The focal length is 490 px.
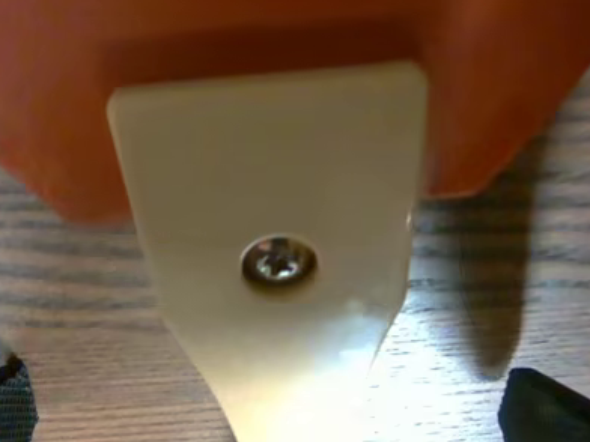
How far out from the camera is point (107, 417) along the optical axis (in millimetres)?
102

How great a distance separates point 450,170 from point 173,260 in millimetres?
36

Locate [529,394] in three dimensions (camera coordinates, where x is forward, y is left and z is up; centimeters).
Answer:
(8.8, -4.1, -3.0)

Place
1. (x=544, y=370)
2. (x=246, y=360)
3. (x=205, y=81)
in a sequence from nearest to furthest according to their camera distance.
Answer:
(x=205, y=81) → (x=246, y=360) → (x=544, y=370)

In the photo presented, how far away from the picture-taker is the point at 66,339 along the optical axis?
8.9 centimetres

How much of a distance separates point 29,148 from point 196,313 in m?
0.030

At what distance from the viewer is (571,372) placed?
106mm

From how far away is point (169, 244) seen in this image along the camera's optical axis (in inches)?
2.33

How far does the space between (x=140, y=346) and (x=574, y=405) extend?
74 mm

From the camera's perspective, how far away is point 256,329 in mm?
68

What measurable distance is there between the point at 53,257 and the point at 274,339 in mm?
40

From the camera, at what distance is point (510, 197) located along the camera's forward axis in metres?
0.081

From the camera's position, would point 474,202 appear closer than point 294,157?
No

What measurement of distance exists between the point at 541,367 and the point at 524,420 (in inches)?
0.70

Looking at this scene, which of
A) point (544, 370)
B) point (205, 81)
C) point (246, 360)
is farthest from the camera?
point (544, 370)

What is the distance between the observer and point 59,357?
0.301ft

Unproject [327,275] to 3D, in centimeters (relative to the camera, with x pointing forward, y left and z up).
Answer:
(6.4, -0.4, -0.7)

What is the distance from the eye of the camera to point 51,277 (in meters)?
0.081

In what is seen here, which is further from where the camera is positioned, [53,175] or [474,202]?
[474,202]

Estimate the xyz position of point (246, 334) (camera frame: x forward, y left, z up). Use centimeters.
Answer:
(6.9, 0.7, -1.6)

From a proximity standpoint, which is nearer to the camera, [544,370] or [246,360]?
[246,360]

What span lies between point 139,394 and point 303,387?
42mm

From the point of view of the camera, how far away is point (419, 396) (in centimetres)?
10.6
